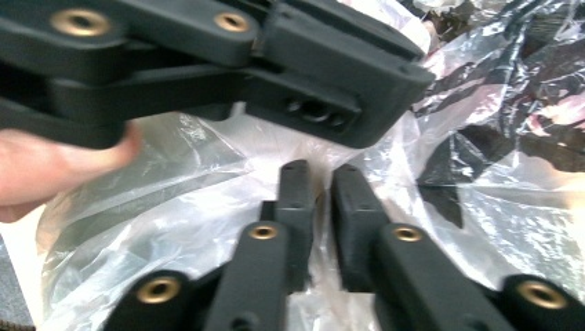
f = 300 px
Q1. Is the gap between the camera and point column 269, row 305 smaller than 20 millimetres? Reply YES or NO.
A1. NO.

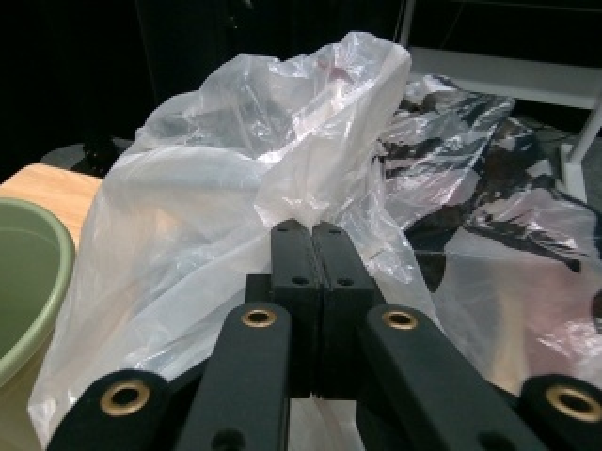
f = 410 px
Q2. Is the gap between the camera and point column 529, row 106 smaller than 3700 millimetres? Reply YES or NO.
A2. YES.

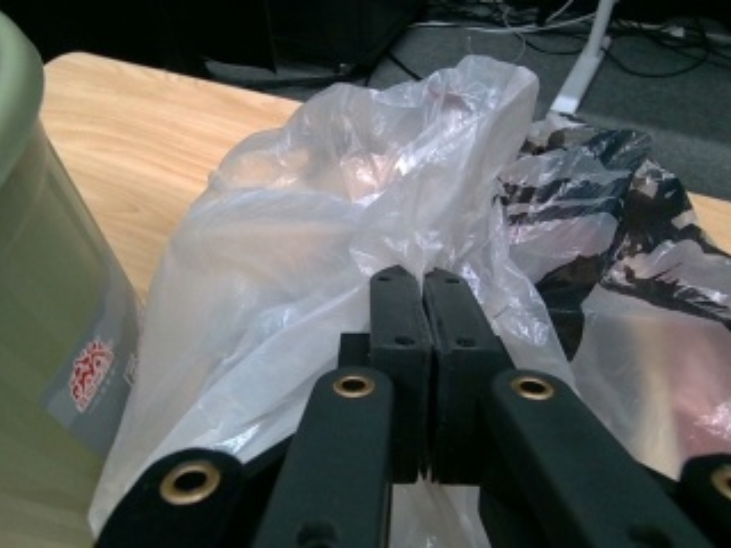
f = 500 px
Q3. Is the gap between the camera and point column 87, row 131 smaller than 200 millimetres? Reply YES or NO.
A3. NO.

